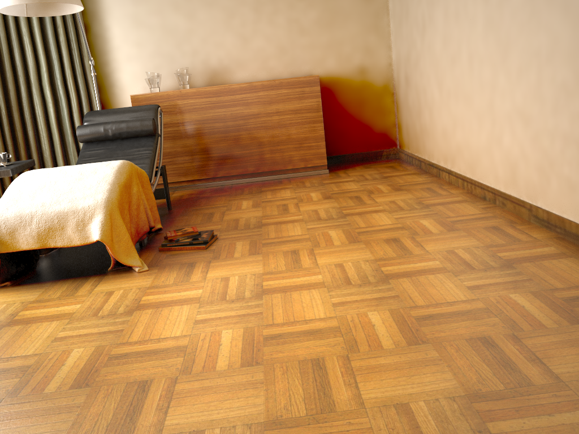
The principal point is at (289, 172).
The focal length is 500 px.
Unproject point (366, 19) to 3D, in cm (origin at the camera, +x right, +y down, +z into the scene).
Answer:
(74, -147, 482)

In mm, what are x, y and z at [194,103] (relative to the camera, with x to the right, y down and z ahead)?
(-838, -610, 4419)

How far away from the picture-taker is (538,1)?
2.32m

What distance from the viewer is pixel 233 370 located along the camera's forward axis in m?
1.51

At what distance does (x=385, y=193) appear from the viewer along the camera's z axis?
11.7 ft

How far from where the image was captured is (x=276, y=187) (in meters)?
4.22

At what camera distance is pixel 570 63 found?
2.14 meters

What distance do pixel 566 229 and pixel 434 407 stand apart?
4.66ft

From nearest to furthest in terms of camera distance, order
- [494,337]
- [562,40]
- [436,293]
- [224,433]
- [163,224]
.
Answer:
[224,433]
[494,337]
[436,293]
[562,40]
[163,224]

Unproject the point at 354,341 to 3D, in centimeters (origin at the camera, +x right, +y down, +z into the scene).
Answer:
(21, 54, 160)

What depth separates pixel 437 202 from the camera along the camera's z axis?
318cm

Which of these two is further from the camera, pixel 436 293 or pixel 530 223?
pixel 530 223

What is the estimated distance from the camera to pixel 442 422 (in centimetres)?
119

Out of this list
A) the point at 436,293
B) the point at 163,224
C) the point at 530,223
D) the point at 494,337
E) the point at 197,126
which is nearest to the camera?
the point at 494,337

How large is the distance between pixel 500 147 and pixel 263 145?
2.20m

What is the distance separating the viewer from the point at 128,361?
1.63 m

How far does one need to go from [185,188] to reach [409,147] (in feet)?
6.91

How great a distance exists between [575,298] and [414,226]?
41.5 inches

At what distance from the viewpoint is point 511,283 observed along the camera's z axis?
1.90m

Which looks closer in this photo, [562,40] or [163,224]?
[562,40]

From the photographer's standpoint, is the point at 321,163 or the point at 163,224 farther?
the point at 321,163

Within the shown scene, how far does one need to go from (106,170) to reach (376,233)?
1.49 metres

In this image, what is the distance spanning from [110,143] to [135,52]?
1369 mm
